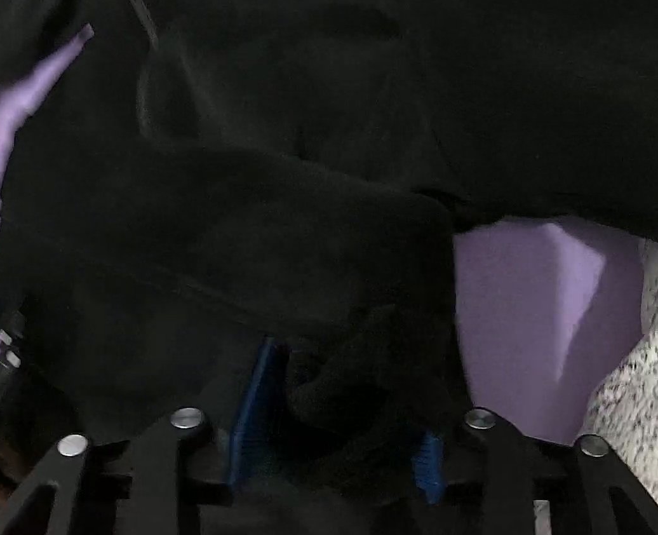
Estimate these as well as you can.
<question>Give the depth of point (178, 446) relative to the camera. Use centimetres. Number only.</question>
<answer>7.4</answer>
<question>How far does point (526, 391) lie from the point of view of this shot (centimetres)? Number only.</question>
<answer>15.8</answer>
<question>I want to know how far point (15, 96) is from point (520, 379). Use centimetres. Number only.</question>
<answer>72.1</answer>
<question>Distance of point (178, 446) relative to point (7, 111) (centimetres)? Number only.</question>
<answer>66.7</answer>
